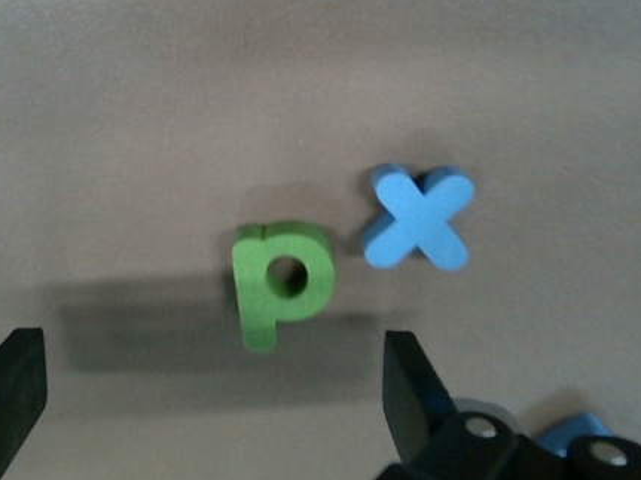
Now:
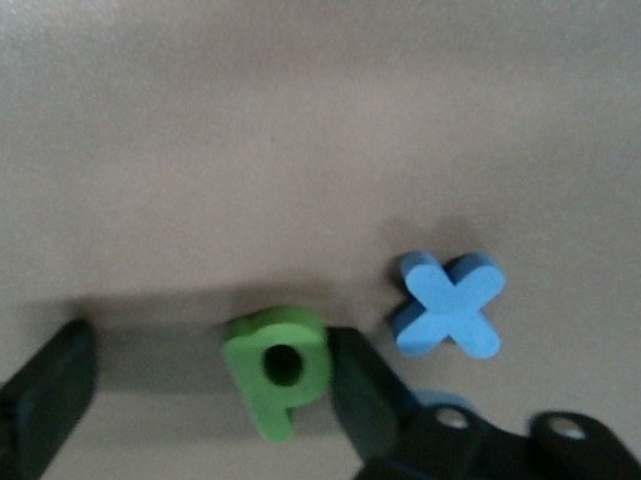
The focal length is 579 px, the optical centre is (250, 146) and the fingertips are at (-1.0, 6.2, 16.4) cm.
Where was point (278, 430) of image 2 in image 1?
[262, 339]
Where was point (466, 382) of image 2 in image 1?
[431, 295]
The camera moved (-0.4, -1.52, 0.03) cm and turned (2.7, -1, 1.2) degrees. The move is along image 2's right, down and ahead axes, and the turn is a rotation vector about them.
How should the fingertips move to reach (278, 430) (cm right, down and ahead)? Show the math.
Match in image 1: (262, 339)
Lens distortion: small
Without the rotation = (262, 339) rotated by (-2.7, 1, -1.2) degrees = (277, 370)
Shift in y = 370 − 430 = -60 px
Pixels from centre = 370 − 146 = 224 px
Depth = (focal length × move down − pixels from centre × move ahead) / shift = (579 × (-1.52) − 224 × 0.03) / (-60) = (-880.08 − 6.72) / (-60) = -886.8 / (-60) = 14.8 cm
Right of the camera = (x − centre x) × depth / focal length = (278 − 250) × 14.8 / 579 = 0.7 cm
Down from the camera = (y − centre y) × depth / focal length = (430 − 146) × 14.8 / 579 = 7.3 cm
From the fingertips = (right, down, depth) − fingertips = (0.7, 7.3, 14.8) − (-1.0, 6.2, 16.4) = (1.7, 1.1, -1.6) cm
Between the fingers? maybe
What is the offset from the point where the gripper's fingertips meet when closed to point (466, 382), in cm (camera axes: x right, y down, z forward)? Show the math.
Match in image 1: (431, 295)
Lens distortion: small
Without the rotation = (431, 295) rotated by (-2.7, 1, -1.2) degrees = (448, 321)
Shift in y = 321 − 382 = -61 px
Pixels from centre = 321 − 146 = 175 px
Depth = (focal length × move down − pixels from centre × move ahead) / shift = (579 × (-1.52) − 175 × 0.03) / (-61) = (-880.08 − 5.25) / (-61) = -885.33 / (-61) = 14.5 cm
Right of the camera = (x − centre x) × depth / focal length = (466 − 250) × 14.5 / 579 = 5.4 cm
Down from the camera = (y − centre y) × depth / focal length = (382 − 146) × 14.5 / 579 = 5.9 cm
From the fingertips = (right, down, depth) − fingertips = (5.4, 5.9, 14.5) − (-1.0, 6.2, 16.4) = (6.4, -0.3, -1.9) cm
Between the fingers? no
